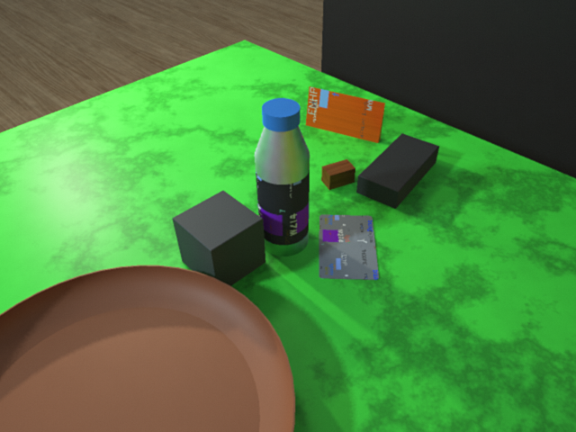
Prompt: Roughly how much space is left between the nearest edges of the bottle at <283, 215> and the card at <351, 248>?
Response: 0.010 meters

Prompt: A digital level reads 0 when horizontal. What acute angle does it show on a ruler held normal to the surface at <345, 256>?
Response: 90 deg

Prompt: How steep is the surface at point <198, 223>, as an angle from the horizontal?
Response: 0 deg

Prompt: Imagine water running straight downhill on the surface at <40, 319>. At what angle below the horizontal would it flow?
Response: 36 deg

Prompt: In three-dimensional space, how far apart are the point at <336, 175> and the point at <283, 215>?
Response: 0.121 meters

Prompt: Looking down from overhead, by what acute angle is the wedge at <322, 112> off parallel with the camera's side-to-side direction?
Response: 26 deg

